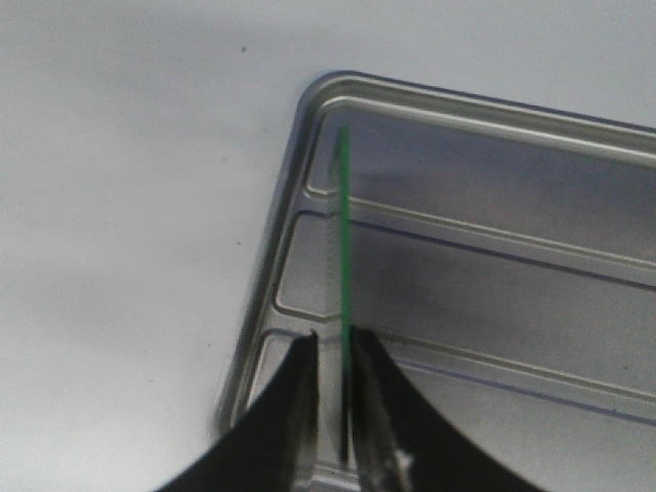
the surface at 502,229 distance from viewpoint: 0.18 meters
d(the surface at 502,229, the surface at 149,395): 0.14 meters
the surface at 160,368 depth (from camera): 0.18 meters
the surface at 149,395 range from camera: 0.17 meters
the surface at 440,246 depth estimate: 0.18 meters
Distance (the surface at 443,305, the surface at 160,368): 0.10 meters
measured depth of the surface at 183,460: 0.17 meters
the surface at 183,460 to the surface at 440,246 dist: 0.11 meters
